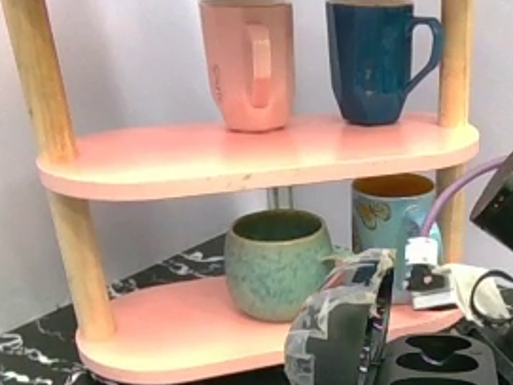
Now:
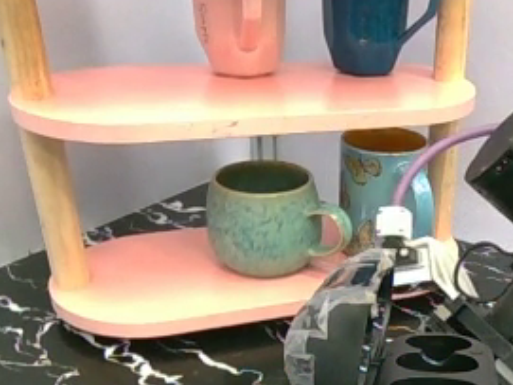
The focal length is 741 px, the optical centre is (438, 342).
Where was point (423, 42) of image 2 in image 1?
[427, 91]
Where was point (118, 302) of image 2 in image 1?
[142, 351]
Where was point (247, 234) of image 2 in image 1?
[263, 281]
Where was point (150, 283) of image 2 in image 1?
[172, 331]
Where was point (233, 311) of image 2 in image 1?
[252, 356]
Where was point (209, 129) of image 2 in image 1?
[225, 183]
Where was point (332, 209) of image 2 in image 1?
[344, 254]
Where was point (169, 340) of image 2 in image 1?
out of view
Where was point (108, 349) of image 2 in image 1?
out of view
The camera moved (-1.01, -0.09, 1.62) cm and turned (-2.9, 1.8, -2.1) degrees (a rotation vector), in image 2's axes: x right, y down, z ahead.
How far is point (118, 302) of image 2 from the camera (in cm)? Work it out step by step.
Match in image 1: (142, 351)
Lens distortion: small
Without the rotation = (142, 351) rotated by (2.9, -1.8, 2.1) degrees = (115, 302)
Parallax in x = 115 - 118 = -3 px, too small to triangulate
Depth by eye ≈ 63.6 cm
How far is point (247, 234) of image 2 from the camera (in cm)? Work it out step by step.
Match in image 1: (263, 281)
Lens distortion: small
Without the rotation = (263, 281) rotated by (2.9, -1.8, 2.1) degrees = (240, 236)
Parallax in x = 240 - 247 = -7 px, too small to triangulate
Depth by eye ≈ 65.9 cm
